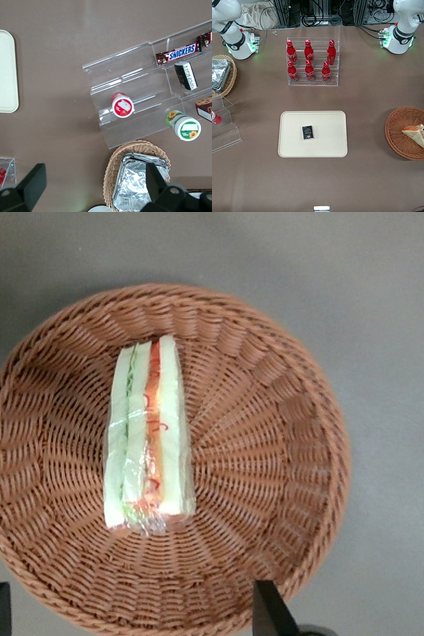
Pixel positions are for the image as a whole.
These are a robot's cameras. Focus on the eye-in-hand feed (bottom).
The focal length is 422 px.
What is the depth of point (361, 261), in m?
0.36
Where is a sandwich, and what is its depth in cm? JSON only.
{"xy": [150, 438], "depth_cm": 27.5}
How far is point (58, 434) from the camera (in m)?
0.37
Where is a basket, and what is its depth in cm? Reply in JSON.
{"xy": [275, 459], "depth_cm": 37.0}
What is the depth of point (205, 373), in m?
0.36
